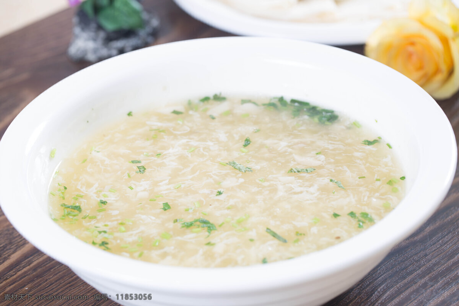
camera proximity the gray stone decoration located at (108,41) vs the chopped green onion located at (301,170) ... chopped green onion
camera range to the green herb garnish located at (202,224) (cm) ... 32.6
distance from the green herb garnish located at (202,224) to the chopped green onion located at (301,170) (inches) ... 2.5
